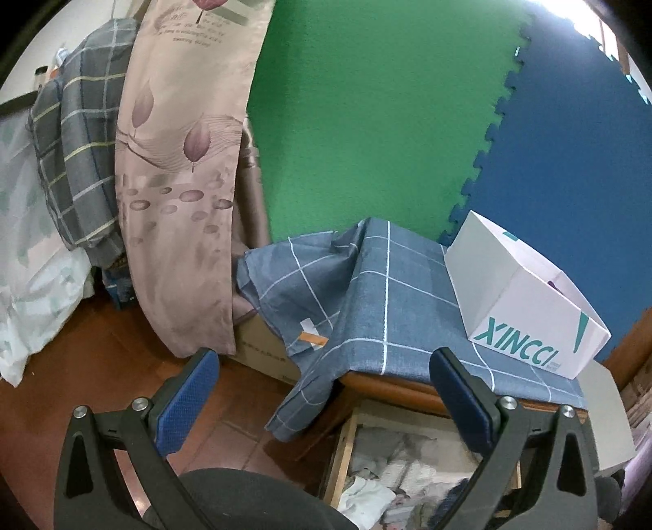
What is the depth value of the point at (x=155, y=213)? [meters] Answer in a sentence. The z-distance from the camera to the point at (x=155, y=213) is 0.434 m.
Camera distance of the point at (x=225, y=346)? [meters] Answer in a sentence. The distance between the lens and the point at (x=225, y=346) is 0.610 m.
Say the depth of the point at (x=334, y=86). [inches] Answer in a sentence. The depth of the point at (x=334, y=86) is 19.2 in.
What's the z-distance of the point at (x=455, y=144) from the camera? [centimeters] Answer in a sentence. The point at (x=455, y=144) is at a depth of 47.4 cm.
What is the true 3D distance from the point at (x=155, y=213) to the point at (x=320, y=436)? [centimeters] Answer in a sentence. The distance from the point at (x=155, y=213) to the point at (x=320, y=436) is 54.5 cm.
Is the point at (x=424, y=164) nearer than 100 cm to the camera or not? yes
